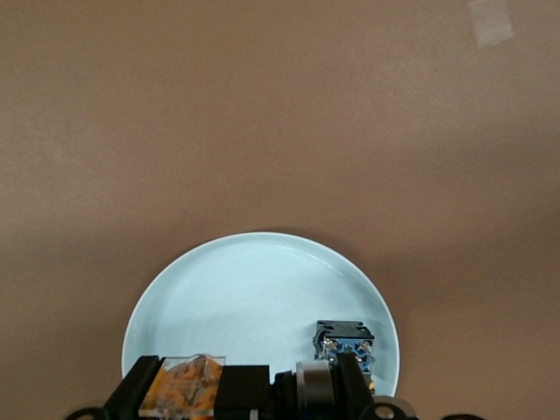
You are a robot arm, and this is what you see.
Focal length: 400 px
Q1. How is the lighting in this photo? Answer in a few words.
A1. Dim, with soft shadows.

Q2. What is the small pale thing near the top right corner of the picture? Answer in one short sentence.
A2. It looks like a piece of translucent tape stuck to the brown surface.

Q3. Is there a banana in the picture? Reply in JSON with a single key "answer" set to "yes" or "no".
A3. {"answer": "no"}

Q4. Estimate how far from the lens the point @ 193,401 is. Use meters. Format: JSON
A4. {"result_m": 0.127}

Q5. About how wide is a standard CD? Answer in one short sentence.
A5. A standard CD is about 12 centimetres across.

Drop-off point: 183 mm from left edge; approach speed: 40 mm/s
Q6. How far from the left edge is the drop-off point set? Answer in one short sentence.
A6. The drop-off point is set at 183 mm from the left edge.

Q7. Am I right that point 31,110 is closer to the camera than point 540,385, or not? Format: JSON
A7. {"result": true}

